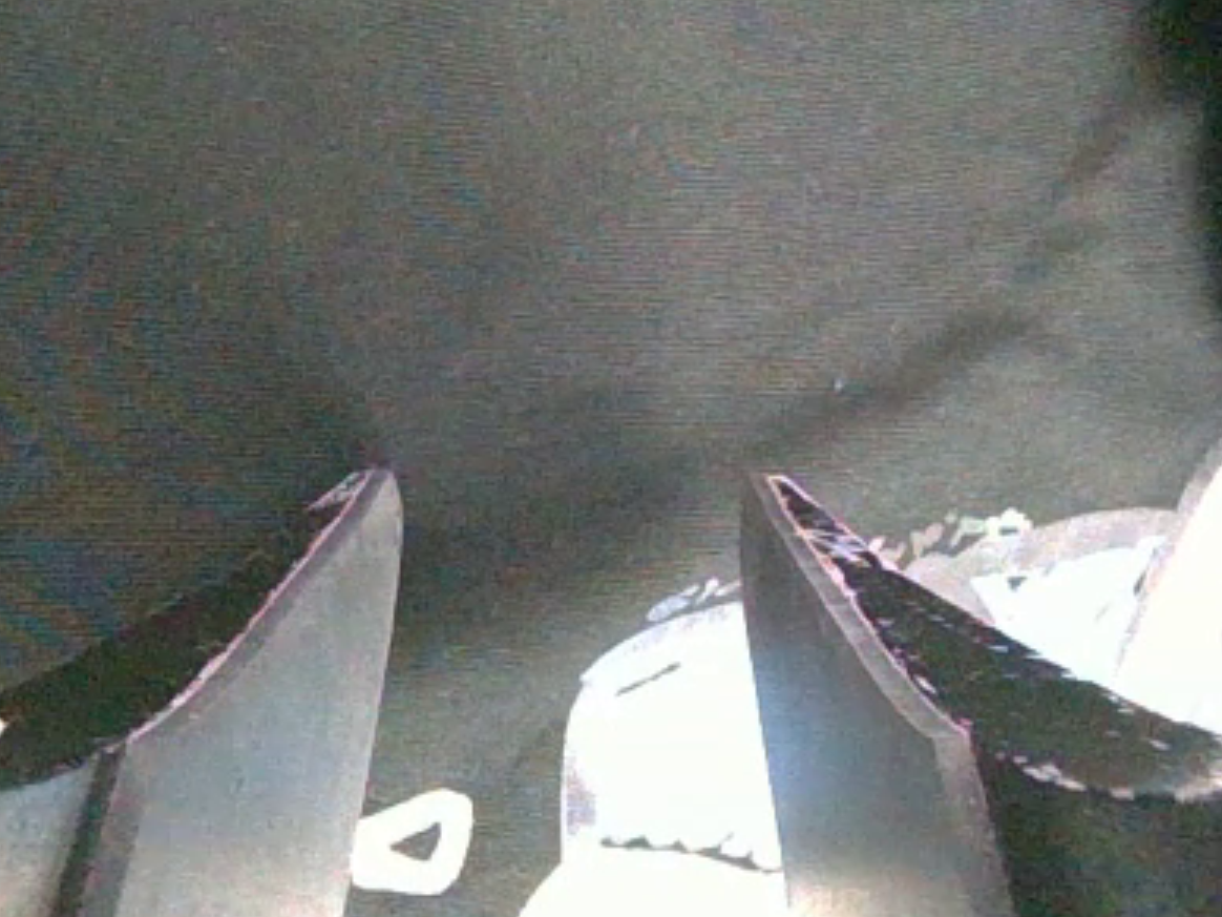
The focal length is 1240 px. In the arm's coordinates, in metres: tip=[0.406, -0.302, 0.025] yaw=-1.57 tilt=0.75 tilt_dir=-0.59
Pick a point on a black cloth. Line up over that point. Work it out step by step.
Black cloth: at (562, 55)
Where the gripper would land: (541, 486)
Gap right in the picture ≈ 0.002 m
Gap up in the picture ≈ 0.052 m
Picture right, in the arm's axes = (cos(yaw), sin(yaw)) = (cos(-1.57), sin(-1.57)) = (0.001, -1.000)
Picture up, in the arm's axes = (-sin(yaw), cos(yaw)) = (1.000, 0.001)
Move = gap right × picture right + gap up × picture up = 0.002 × (0.001, -1.000) + 0.052 × (1.000, 0.001) = (0.052, -0.002) m
New position = tip + move = (0.406, -0.302) + (0.052, -0.002) = (0.458, -0.304) m
Length of the move = √(0.052² + (-0.002)²) = 0.052 m
Lined up already (within 0.02 m)? 0.052 ≥ 0.02, so no
